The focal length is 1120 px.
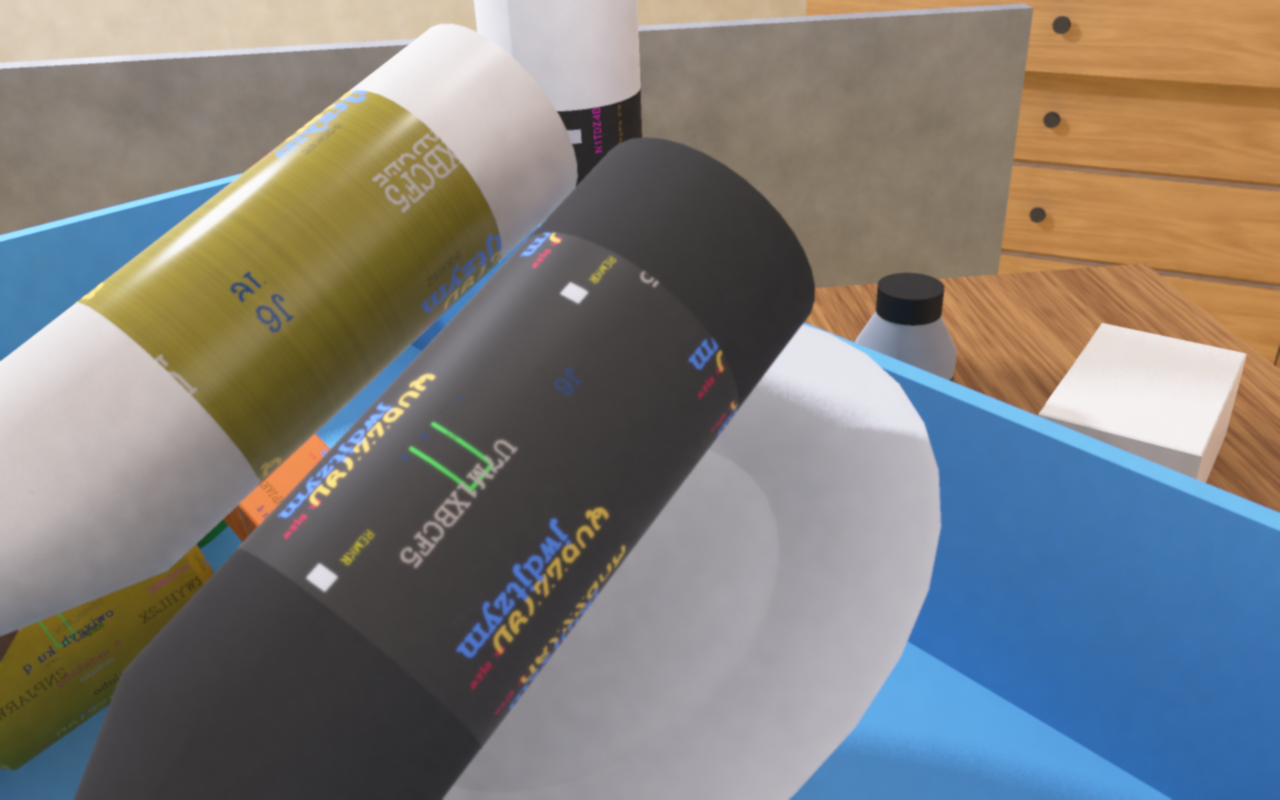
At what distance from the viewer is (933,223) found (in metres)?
1.03

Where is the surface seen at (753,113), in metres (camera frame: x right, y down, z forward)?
(0.097, -0.246, 0.963)

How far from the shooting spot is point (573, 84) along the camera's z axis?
590 mm

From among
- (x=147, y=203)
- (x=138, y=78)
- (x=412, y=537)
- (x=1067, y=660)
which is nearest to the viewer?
(x=412, y=537)

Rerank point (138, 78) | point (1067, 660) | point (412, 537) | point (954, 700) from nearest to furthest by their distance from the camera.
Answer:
1. point (412, 537)
2. point (1067, 660)
3. point (954, 700)
4. point (138, 78)

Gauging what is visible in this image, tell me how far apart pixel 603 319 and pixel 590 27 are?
351mm

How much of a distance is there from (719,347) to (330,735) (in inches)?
5.13

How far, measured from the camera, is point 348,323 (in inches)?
13.34

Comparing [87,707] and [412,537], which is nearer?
[412,537]

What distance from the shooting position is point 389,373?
669 millimetres

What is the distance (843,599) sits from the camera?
0.965 ft

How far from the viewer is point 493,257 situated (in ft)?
1.25

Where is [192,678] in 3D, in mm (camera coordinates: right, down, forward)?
(-93, 58, 233)

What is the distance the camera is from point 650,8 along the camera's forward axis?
3522mm

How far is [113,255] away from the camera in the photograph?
595 millimetres

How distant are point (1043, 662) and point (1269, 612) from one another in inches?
3.51

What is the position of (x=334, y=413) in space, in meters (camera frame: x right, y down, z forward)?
(-0.097, 0.004, 0.358)

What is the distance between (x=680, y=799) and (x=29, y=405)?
19.9 cm

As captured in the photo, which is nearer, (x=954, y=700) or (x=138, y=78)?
(x=954, y=700)

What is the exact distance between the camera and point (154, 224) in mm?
603

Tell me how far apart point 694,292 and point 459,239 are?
10.8 centimetres

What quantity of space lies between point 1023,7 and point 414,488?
0.86 m
